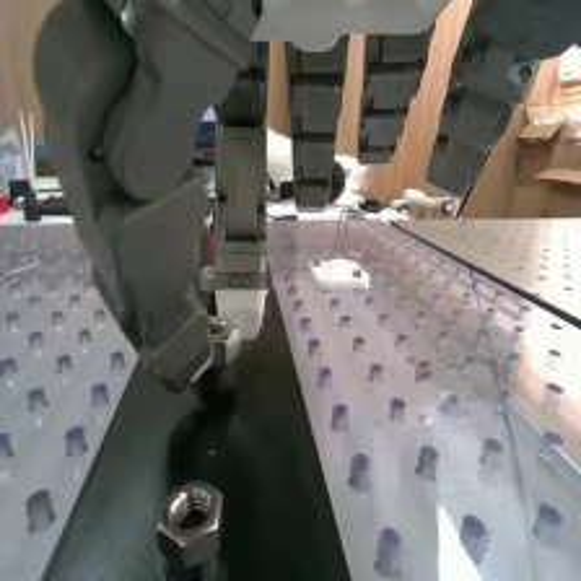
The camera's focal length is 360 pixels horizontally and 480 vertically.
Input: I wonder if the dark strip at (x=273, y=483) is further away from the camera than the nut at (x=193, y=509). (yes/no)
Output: Yes
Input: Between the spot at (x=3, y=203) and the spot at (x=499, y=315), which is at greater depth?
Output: The spot at (x=3, y=203)
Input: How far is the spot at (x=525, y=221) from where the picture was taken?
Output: ~20.5 inches
